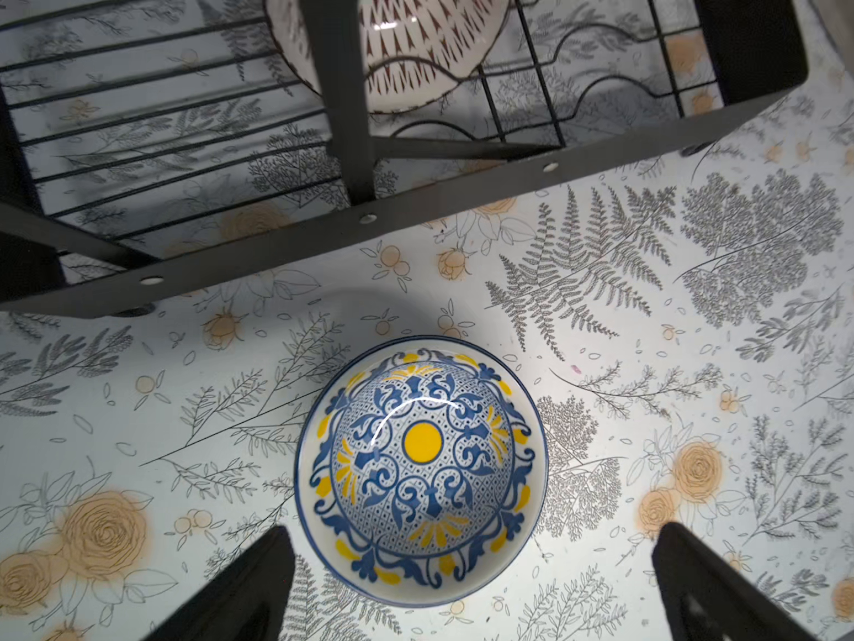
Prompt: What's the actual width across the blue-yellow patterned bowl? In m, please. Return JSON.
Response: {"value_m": 0.121}

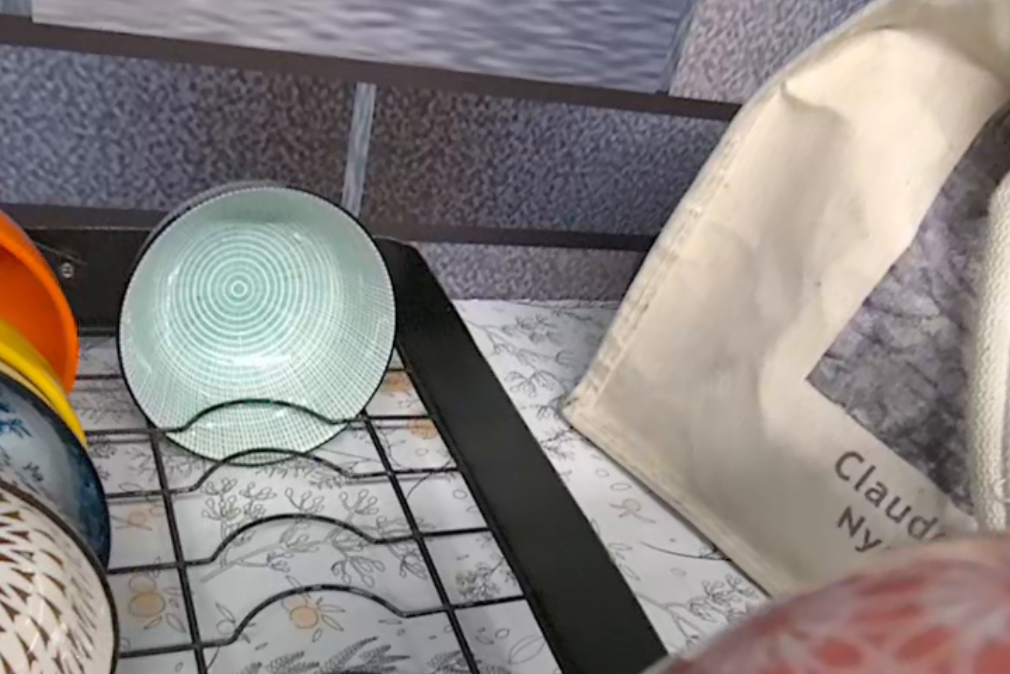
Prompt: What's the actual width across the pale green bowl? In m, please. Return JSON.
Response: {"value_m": 0.109}

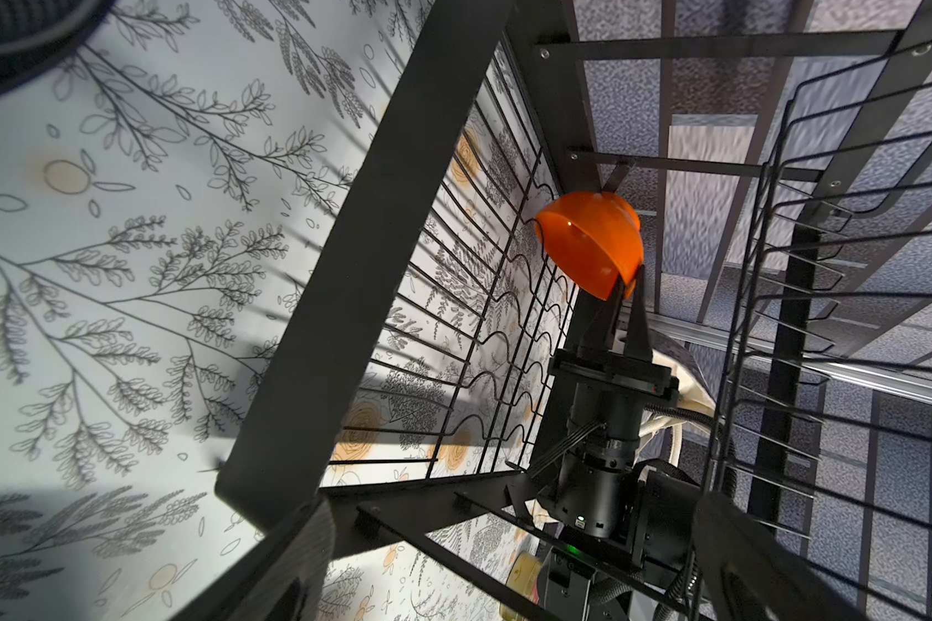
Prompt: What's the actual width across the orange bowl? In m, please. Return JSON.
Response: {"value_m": 0.087}

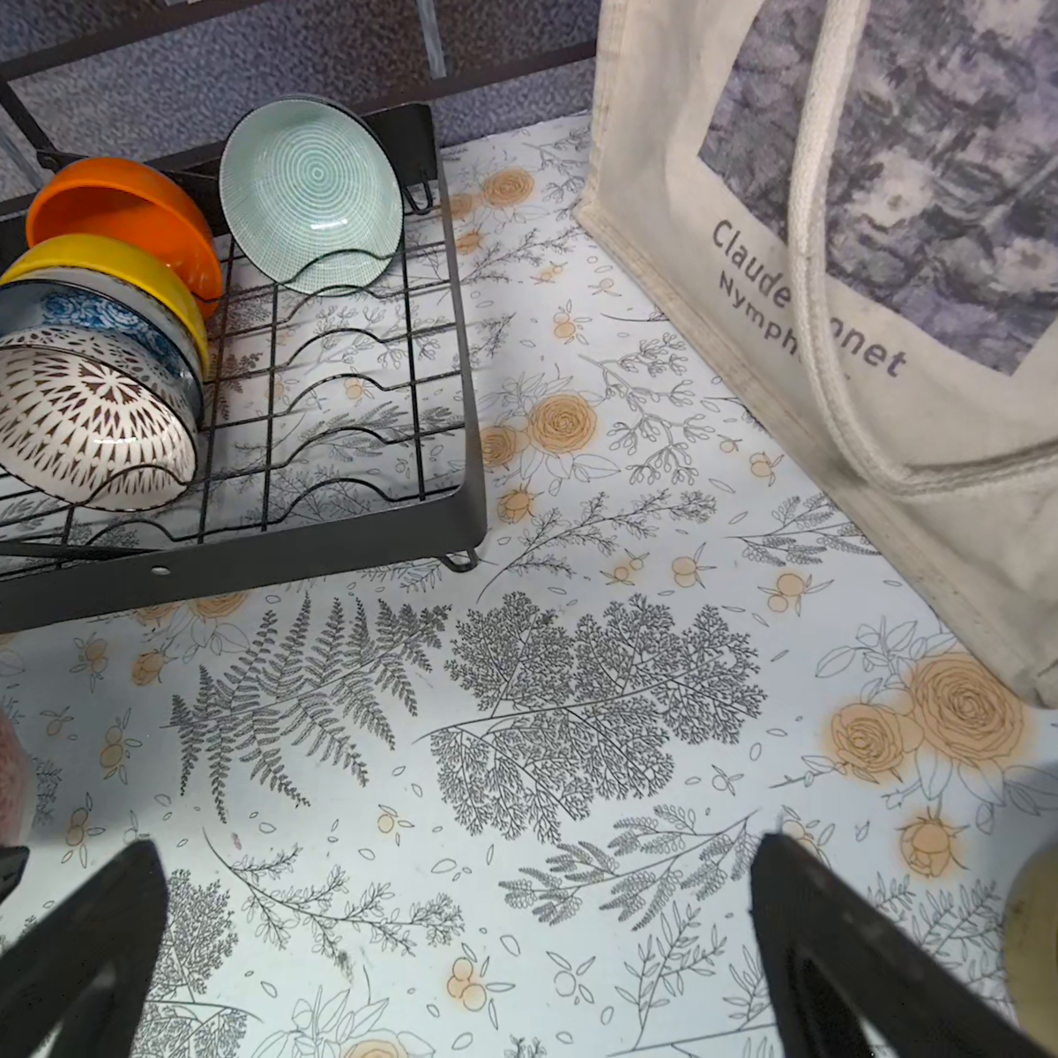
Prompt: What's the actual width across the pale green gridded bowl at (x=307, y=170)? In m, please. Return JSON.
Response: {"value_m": 0.111}

